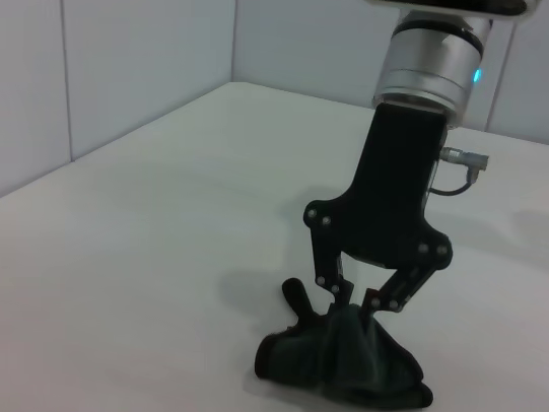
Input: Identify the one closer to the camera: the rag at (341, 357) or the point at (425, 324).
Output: Should be the rag at (341, 357).
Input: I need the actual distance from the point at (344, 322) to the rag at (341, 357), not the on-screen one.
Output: Just about 2.1 centimeters.
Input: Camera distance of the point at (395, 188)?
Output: About 35.5 centimeters from the camera.
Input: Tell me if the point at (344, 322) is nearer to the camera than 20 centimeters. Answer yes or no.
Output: No
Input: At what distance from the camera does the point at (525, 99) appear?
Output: Its depth is about 84.4 centimeters.
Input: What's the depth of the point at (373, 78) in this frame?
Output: It's roughly 90.2 centimeters from the lens.
